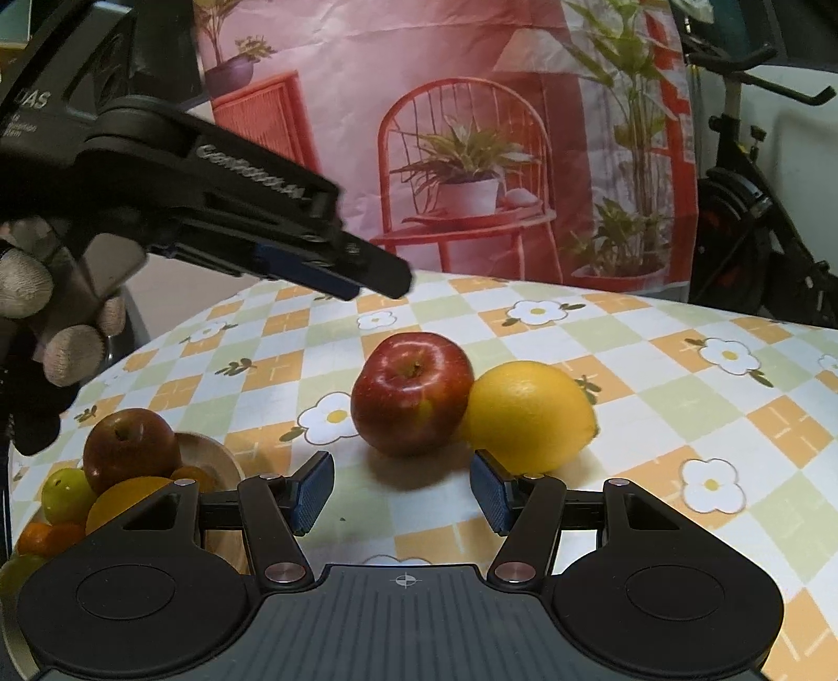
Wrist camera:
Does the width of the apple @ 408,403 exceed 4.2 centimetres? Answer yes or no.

yes

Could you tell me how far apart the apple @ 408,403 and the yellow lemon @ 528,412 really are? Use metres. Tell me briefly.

Straight-line distance, the apple @ 408,403 to the yellow lemon @ 528,412: 0.055 metres.

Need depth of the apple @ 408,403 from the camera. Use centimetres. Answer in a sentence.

Measured from the camera, the apple @ 408,403 is 18.0 centimetres away.

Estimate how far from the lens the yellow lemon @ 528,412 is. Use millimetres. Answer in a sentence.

In camera coordinates, the yellow lemon @ 528,412 has a depth of 159 millimetres.

